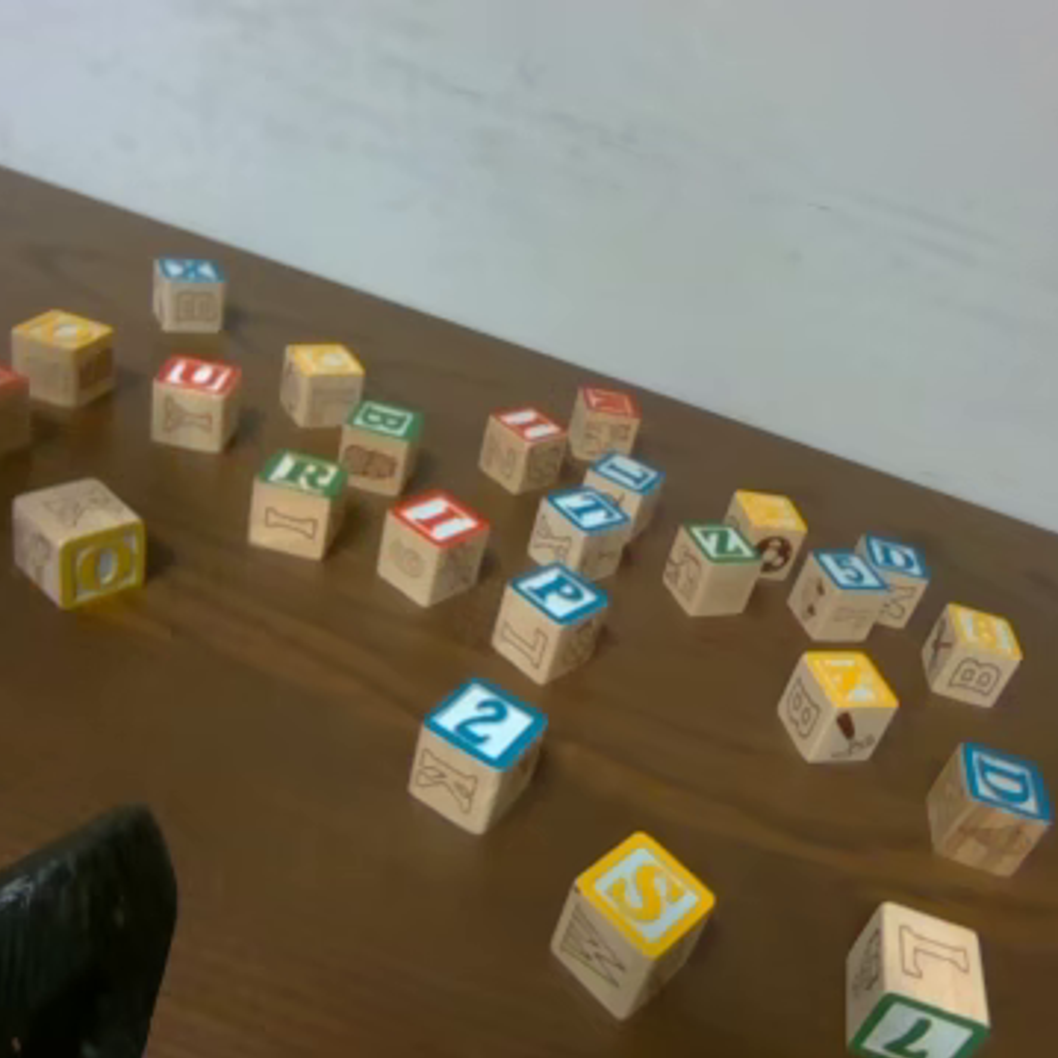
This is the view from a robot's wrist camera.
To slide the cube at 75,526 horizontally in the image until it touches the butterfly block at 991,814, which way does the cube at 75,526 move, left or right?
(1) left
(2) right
(2) right
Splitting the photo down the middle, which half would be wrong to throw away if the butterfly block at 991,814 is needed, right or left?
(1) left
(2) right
(2) right
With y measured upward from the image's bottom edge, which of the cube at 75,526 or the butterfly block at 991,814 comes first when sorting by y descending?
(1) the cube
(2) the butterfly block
(1) the cube
